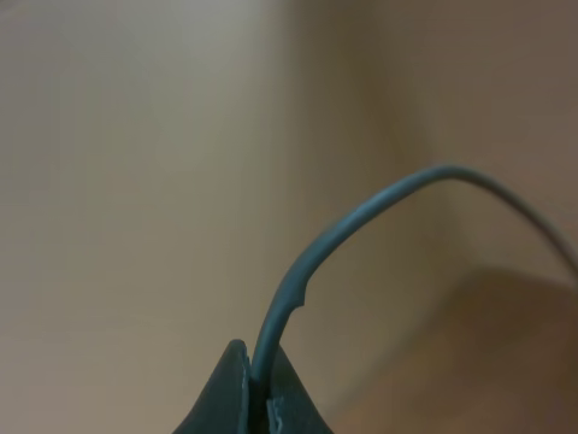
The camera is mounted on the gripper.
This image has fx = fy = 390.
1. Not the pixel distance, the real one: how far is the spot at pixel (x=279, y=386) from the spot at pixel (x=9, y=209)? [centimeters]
49.7 cm.
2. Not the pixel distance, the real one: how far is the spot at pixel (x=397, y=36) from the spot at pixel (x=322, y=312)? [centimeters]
45.4 cm.
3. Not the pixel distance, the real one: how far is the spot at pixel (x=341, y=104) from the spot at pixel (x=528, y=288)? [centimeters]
45.8 cm.
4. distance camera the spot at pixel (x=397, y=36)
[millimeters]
622 mm.
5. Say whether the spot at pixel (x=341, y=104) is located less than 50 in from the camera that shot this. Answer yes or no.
Yes.
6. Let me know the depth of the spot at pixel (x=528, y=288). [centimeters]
71.3 cm.
